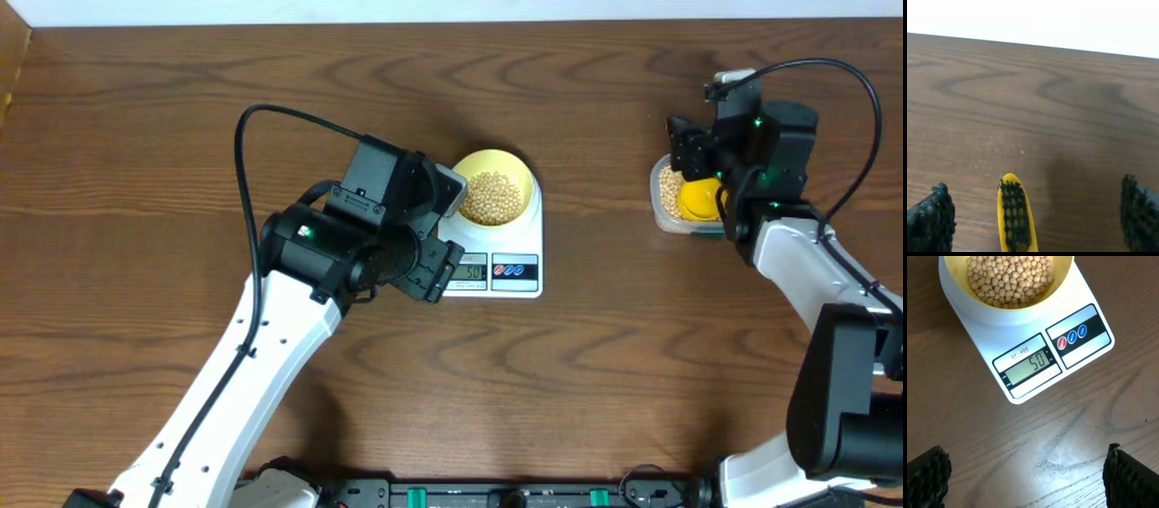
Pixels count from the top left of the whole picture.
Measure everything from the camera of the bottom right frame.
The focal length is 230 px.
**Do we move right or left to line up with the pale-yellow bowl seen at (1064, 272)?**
right

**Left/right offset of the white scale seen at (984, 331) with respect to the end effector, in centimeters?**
left 5.1

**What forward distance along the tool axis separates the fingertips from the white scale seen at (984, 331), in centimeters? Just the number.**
18.7

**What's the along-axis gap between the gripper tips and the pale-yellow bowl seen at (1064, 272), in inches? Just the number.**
6.6

